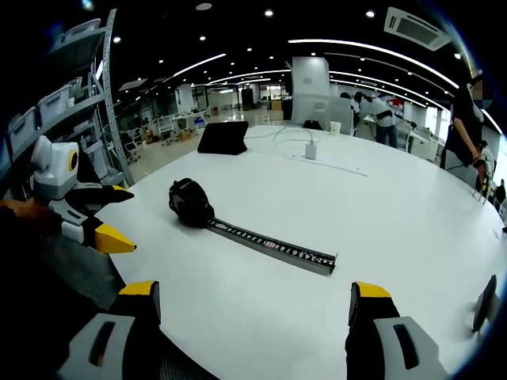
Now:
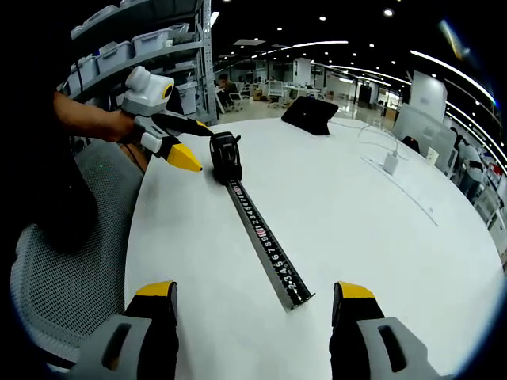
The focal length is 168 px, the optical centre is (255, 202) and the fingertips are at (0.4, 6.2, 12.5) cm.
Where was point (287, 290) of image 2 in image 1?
[320, 264]
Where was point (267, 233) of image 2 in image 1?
[274, 242]
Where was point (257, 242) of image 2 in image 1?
[274, 253]
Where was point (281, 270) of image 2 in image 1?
[306, 257]
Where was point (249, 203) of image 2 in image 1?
[241, 230]
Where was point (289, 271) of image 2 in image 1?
[310, 254]
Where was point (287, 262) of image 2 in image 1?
[304, 250]
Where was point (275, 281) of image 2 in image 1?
[307, 266]
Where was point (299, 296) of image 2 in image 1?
[330, 262]
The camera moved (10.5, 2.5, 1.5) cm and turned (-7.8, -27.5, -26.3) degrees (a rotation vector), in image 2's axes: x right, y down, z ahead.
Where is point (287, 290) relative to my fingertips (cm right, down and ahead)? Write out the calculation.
In image 1: (320, 264)
Lens distortion: significant, but it mostly cancels in the depth
Corrected for the turn = (320, 264) rotated by (7.8, 27.5, 26.3) degrees = (387, 303)
Shift in x = 387 - 287 = 100 px
Pixels from centre = 387 - 255 = 132 px
Depth = (focal length × move right - pixels from centre × move ahead) / shift = (168 × 10.5 - 132 × 1.5) / 100 = (1764 - 198) / 100 = 1566 / 100 = 15.7 cm
Right of the camera ≈ 3.3 cm
Down from the camera ≈ 9.3 cm
Offset = (right, down, depth) - fingertips = (3.3, 9.3, 15.7) - (0.4, 6.2, 12.5) = (2.9, 3.1, 3.2) cm
Between the fingers? no
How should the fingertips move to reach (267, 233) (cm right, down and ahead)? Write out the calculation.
In image 1: (274, 242)
Lens distortion: small
Corrected for the turn = (274, 242) rotated by (7.8, 27.5, 26.3) degrees = (344, 248)
Shift in x = 344 - 267 = 77 px
Pixels from centre = 344 - 255 = 89 px
Depth = (focal length × move right - pixels from centre × move ahead) / shift = (168 × 10.5 - 89 × 1.5) / 77 = (1764 - 133.5) / 77 = 1630.5 / 77 = 21.2 cm
Right of the camera = (x - centre x) × depth / focal length = (267 - 255) × 21.2 / 168 = 1.5 cm
Down from the camera = (y - centre y) × depth / focal length = (233 - 202) × 21.2 / 168 = 3.9 cm
Offset = (right, down, depth) - fingertips = (1.5, 3.9, 21.2) - (0.4, 6.2, 12.5) = (1.1, -2.3, 8.7) cm
Between the fingers? no
